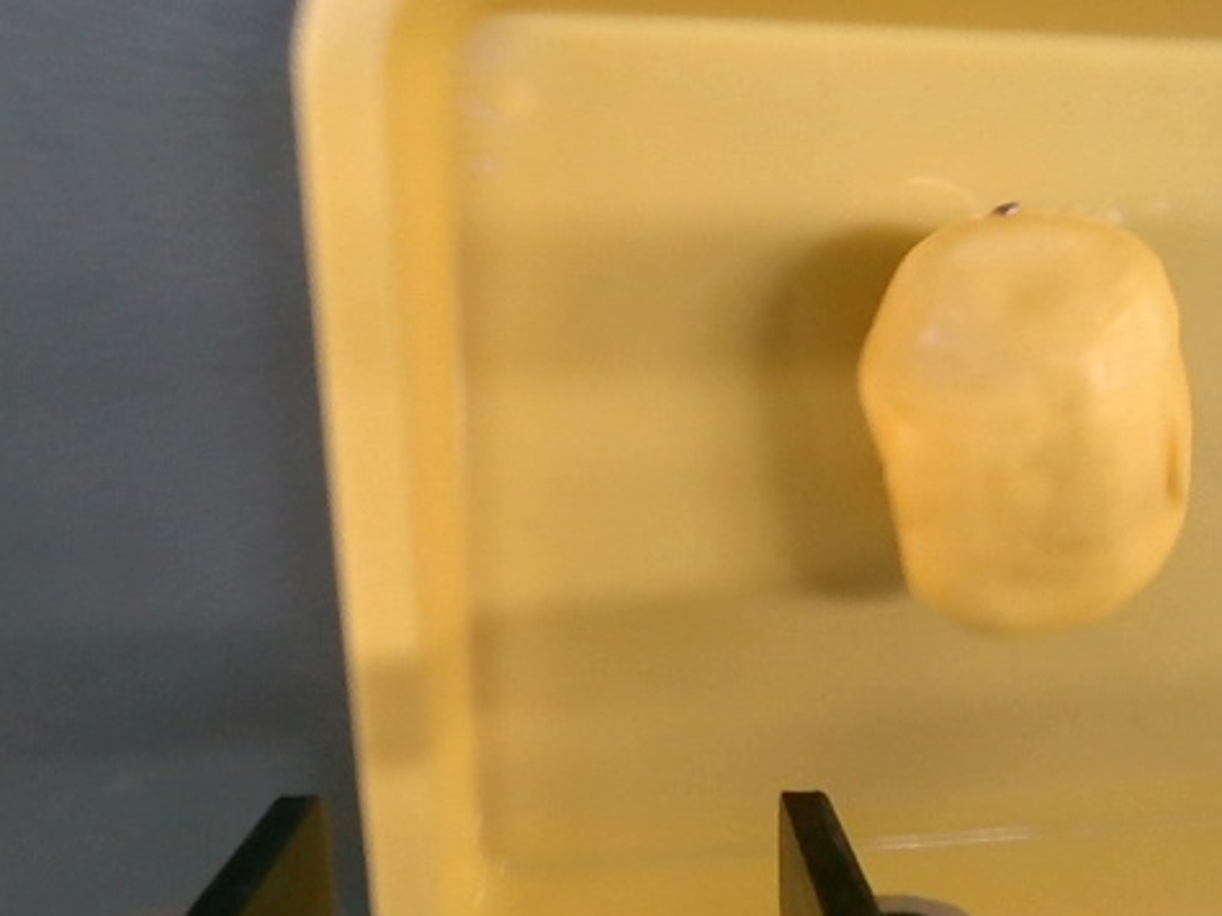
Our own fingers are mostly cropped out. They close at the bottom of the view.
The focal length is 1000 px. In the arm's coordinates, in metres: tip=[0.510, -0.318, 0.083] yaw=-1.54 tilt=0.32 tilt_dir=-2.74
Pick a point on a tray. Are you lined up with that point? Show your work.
Tray: at (636, 122)
Going straight down, the gripper lands at: (532, 621)
Gap right in the image ≈ 0.027 m
Gap up in the image ≈ 0.114 m
Image right, in the arm's axes = (cos(yaw), sin(yaw)) = (cos(-1.54), sin(-1.54)) = (0.031, -1.000)
Image up, in the arm's axes = (-sin(yaw), cos(yaw)) = (1.000, 0.031)
Move = gap right · image right + gap up · image up = 0.027 · (0.031, -1.000) + 0.114 · (1.000, 0.031) = (0.115, -0.023) m
New position = tip + move = (0.510, -0.318) + (0.115, -0.023) = (0.625, -0.341) m
Distance to move = √(0.115² + (-0.023)²) = 0.117 m
Lined up (within 0.02 m)? 0.117 ≥ 0.02, so no
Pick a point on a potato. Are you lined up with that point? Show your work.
Potato: at (1025, 379)
Going straight down, the gripper lands at: (532, 621)
Gap right in the image ≈ 0.090 m
Gap up in the image ≈ 0.071 m
Image right, in the arm's axes = (cos(yaw), sin(yaw)) = (cos(-1.54), sin(-1.54)) = (0.031, -1.000)
Image up, in the arm's axes = (-sin(yaw), cos(yaw)) = (1.000, 0.031)
Move = gap right · image right + gap up · image up = 0.090 · (0.031, -1.000) + 0.071 · (1.000, 0.031) = (0.074, -0.088) m
New position = tip + move = (0.510, -0.318) + (0.074, -0.088) = (0.584, -0.406) m
Distance to move = √(0.074² + (-0.088)²) = 0.115 m
Lined up (within 0.02 m)? 0.115 ≥ 0.02, so no
